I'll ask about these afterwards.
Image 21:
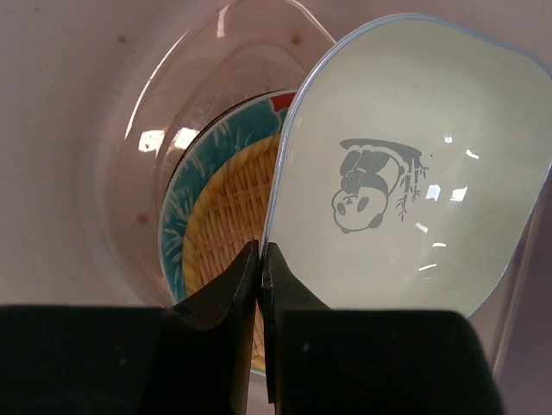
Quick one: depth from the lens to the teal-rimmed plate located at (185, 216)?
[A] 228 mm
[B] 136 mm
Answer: [A]
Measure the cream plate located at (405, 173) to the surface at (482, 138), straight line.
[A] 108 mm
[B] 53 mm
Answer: [B]
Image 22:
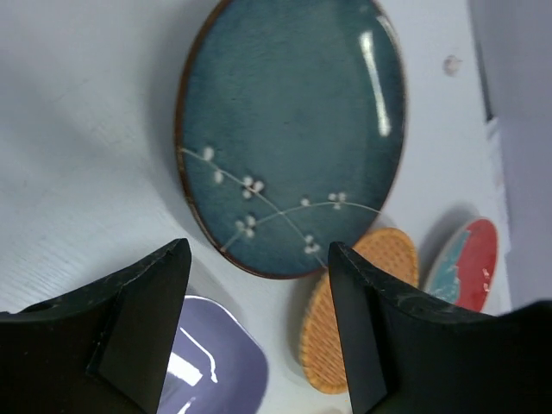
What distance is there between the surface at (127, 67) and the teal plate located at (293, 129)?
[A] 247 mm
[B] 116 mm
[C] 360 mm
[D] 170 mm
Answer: [B]
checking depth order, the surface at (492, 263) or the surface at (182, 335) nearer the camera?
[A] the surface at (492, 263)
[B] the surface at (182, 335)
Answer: [B]
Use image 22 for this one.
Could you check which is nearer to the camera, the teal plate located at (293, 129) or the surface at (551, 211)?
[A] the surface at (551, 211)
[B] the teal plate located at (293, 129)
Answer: [B]
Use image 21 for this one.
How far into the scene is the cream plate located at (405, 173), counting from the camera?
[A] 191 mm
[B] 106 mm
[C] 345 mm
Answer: [A]
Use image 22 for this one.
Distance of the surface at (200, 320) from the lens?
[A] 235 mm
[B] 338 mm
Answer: [A]
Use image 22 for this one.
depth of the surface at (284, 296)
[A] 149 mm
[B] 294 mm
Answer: [B]
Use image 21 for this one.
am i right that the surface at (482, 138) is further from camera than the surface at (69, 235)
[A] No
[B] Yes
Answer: [A]
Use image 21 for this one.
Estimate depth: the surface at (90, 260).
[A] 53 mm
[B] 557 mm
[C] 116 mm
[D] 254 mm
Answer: [D]
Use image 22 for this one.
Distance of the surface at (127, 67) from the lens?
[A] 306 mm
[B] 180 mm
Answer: [B]
